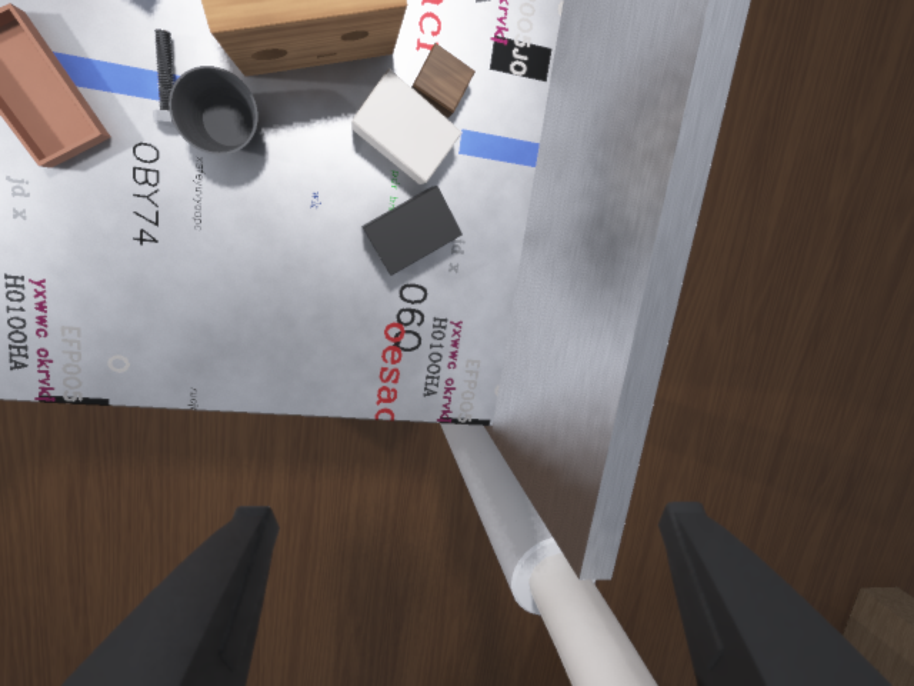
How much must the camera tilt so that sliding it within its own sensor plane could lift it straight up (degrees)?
71
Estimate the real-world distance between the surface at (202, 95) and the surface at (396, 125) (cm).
13.0
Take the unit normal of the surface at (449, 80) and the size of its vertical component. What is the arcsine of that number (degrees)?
90
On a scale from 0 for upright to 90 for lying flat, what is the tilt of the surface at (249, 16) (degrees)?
90
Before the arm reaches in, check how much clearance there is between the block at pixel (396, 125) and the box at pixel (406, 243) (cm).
0.5
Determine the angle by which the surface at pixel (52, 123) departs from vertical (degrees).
90
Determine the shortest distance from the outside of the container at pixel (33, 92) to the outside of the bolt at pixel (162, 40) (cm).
3.2
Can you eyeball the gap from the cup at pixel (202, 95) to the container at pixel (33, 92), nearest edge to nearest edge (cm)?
5.6
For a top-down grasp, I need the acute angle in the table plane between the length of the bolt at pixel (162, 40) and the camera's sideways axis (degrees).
86
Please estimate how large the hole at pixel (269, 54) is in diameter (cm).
2.2
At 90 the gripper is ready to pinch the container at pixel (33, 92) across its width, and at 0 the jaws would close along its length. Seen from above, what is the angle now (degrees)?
64
